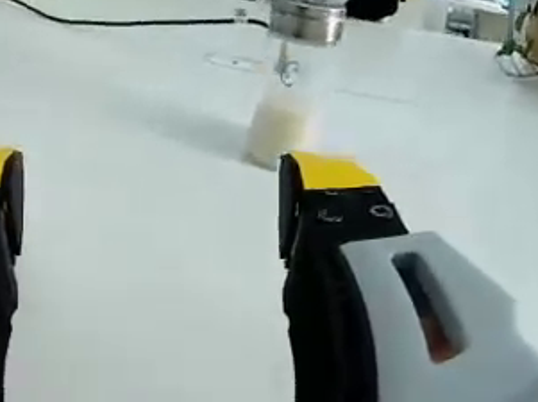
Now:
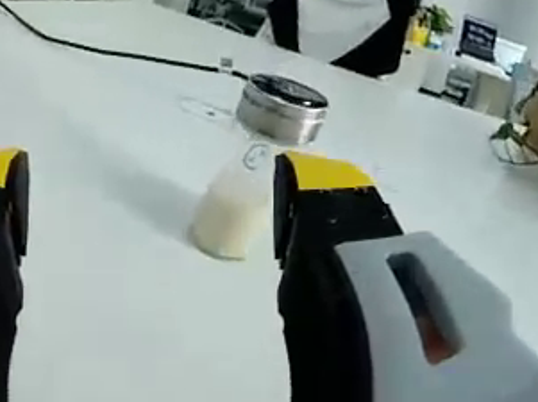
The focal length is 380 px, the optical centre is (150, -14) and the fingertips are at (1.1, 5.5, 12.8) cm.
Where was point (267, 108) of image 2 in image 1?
[292, 13]
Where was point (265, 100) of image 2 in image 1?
[290, 7]
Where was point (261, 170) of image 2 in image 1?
[298, 85]
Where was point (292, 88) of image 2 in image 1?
out of view
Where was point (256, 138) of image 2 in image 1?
[289, 47]
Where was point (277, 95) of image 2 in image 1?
[300, 2]
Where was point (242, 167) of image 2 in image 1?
[279, 86]
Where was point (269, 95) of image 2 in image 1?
[292, 2]
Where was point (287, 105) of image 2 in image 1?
[311, 8]
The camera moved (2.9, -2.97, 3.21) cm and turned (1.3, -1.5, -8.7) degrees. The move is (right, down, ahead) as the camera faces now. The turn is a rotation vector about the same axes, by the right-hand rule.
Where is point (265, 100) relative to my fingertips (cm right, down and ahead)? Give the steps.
Match in image 1: (290, 7)
Lens distortion: too large to triangulate
Depth ≈ 19.6 cm
Right of the camera ≈ 6.3 cm
Down from the camera ≈ 6.3 cm
Offset = (right, down, depth) - fingertips = (6.3, 6.3, 19.6) - (1.1, 5.5, 12.8) = (5.2, 0.8, 6.8) cm
Between the fingers? no
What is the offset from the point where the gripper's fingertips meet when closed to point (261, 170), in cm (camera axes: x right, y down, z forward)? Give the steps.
Match in image 1: (298, 85)
Lens distortion: too large to triangulate
Depth ≈ 19.5 cm
Right of the camera ≈ 6.5 cm
Down from the camera ≈ 10.7 cm
Offset = (right, down, depth) - fingertips = (6.5, 10.7, 19.5) - (1.1, 5.5, 12.8) = (5.4, 5.2, 6.7) cm
Between the fingers? no
